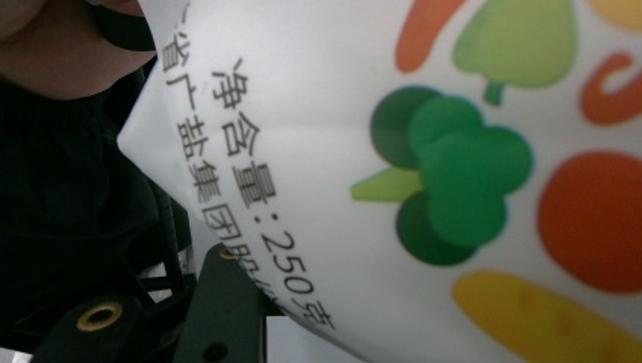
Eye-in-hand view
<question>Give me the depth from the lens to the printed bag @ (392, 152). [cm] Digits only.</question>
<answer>5.1</answer>
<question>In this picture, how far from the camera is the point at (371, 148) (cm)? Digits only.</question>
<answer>5.2</answer>
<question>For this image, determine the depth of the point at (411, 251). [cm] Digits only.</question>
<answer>5.4</answer>
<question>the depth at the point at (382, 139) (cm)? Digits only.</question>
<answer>5.1</answer>
